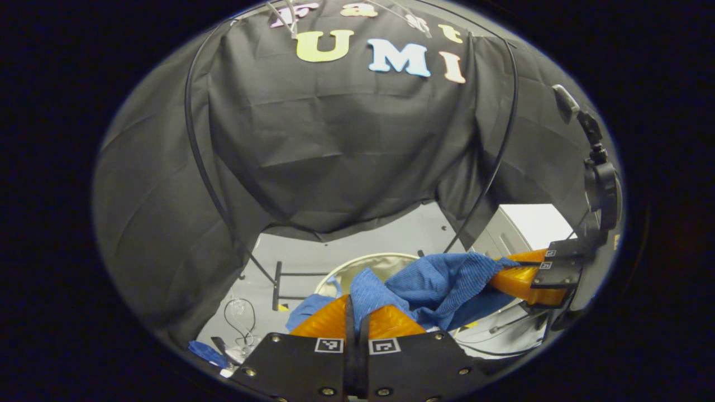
For this image, determine the depth of the point at (225, 302). Round it. Tell me briefly.
I'd estimate 70 centimetres.

whether the point at (397, 317) is farther from the viewer than the point at (251, 217)
Answer yes or no.
No.

Between the point at (354, 126) and the point at (390, 156), what's closest to the camera? Tell me briefly.
The point at (354, 126) is the nearer one.

the depth at the point at (467, 159)? Round it. Tell me briefly.
Maybe 106 centimetres.

Where along the depth axis is the point at (475, 197), counting from the camera? Round it. Tell me briefly.
I'd estimate 106 centimetres.

Can you measure the point at (467, 159) to the point at (251, 217)? Round it. Tell me briefly.
That's roughly 152 centimetres.

